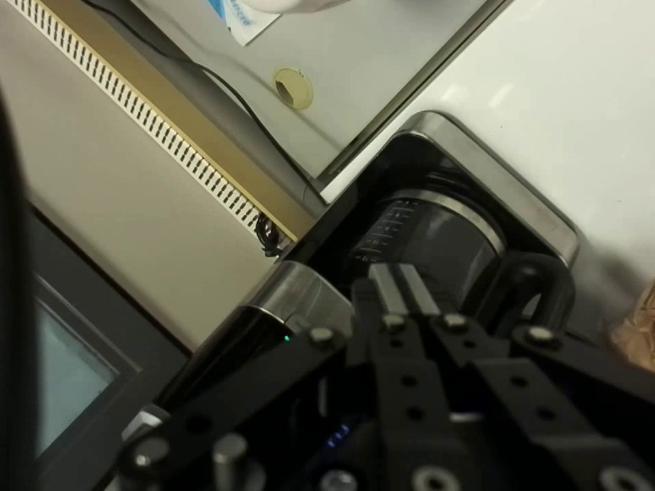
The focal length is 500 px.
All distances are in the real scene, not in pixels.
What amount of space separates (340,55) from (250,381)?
648mm

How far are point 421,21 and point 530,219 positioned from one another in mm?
303

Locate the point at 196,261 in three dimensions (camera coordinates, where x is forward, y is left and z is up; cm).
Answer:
(71.2, 19.0, -2.3)

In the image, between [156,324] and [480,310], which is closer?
[480,310]

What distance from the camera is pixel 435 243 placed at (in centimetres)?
41.8

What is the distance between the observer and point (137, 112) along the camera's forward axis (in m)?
0.736

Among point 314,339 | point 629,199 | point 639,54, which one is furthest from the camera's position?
point 629,199

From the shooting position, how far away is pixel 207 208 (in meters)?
0.754

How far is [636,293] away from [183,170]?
1.975 feet

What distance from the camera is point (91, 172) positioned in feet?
2.290

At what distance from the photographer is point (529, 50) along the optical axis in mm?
397

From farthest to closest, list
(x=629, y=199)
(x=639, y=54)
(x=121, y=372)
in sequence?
(x=121, y=372) > (x=629, y=199) > (x=639, y=54)

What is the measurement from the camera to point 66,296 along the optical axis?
24.07 inches

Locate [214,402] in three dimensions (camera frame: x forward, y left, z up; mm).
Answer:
(96, 22, -31)

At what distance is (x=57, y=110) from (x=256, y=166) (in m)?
0.300

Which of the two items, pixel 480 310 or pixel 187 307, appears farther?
pixel 187 307

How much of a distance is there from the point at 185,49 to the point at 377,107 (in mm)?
352

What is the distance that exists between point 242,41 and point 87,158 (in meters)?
0.287

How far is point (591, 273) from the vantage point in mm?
476

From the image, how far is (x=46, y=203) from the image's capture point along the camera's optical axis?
25.76 inches

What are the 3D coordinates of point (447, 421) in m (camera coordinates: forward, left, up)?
(0.088, -0.021, -0.031)

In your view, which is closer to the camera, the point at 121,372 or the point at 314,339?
the point at 314,339

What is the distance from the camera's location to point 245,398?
0.321 feet
